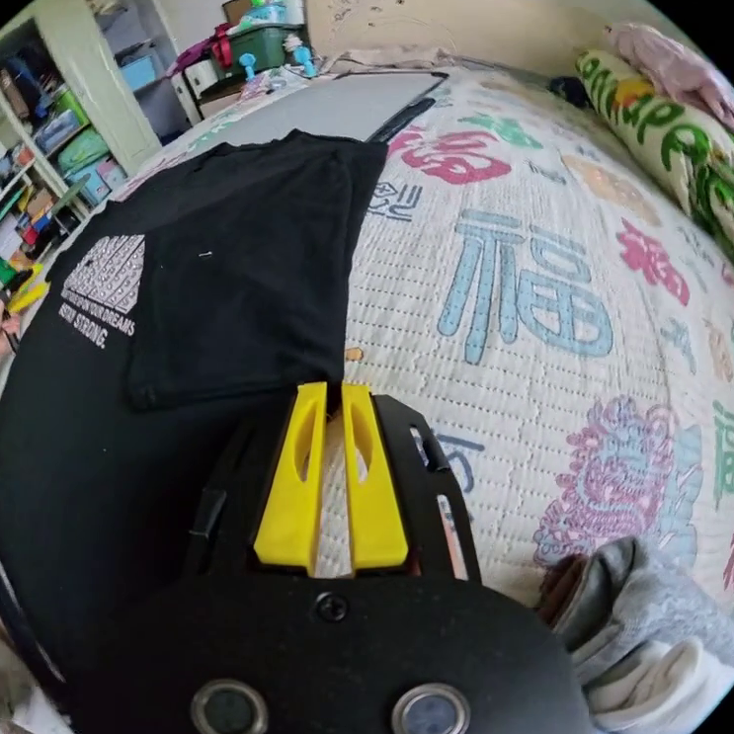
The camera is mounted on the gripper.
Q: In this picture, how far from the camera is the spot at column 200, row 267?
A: 420 mm
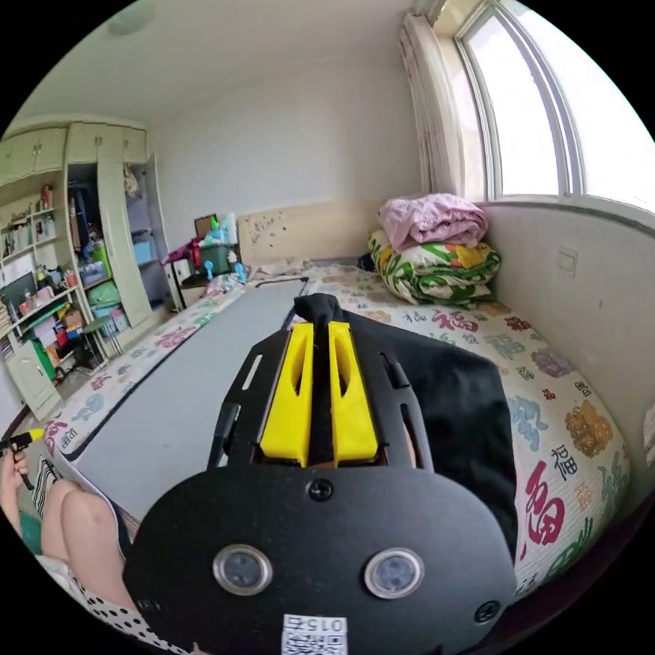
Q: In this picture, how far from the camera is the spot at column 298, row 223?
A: 4058 mm
